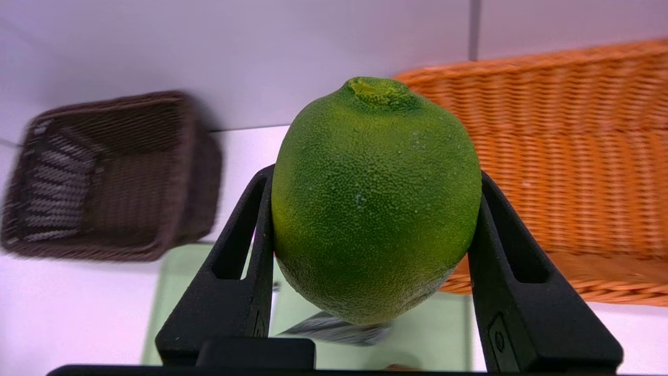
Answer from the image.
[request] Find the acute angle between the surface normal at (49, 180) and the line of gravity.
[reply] 81°
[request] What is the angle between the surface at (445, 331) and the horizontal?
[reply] 1°
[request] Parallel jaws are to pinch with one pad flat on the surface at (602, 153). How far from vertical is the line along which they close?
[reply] 1°
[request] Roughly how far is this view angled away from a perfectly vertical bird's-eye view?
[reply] 27°
